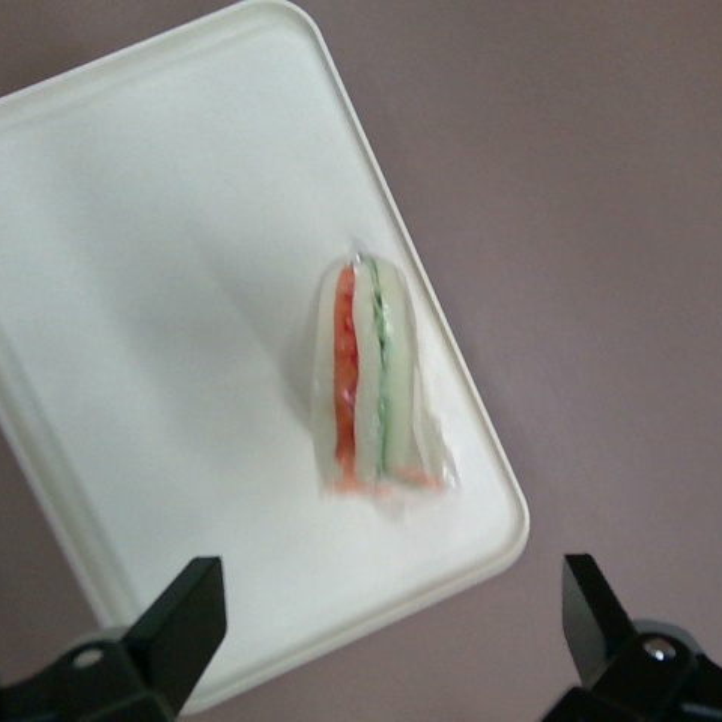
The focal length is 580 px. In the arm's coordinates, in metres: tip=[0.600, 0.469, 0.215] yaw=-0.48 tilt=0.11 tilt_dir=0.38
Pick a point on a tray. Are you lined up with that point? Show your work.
Tray: pixel (143, 256)
Going straight down, the gripper lands at: (396, 436)
Offset right in the picture ≈ -0.153 m
Offset up in the picture ≈ 0.113 m
Picture right, in the arm's axes = (cos(yaw), sin(yaw)) = (cos(-0.48), sin(-0.48)) = (0.887, -0.462)
Picture up, in the arm's axes = (-sin(yaw), cos(yaw)) = (0.462, 0.887)
Move = offset right × picture right + offset up × picture up = -0.153 × (0.887, -0.462) + 0.113 × (0.462, 0.887) = (-0.084, 0.171) m
Goal = tip + move = (0.600, 0.469) + (-0.084, 0.171) = (0.516, 0.640) m
Distance to move = √((-0.084)² + 0.171²) = 0.191 m
Lined up (within 0.02 m)? 0.191 ≥ 0.02, so no
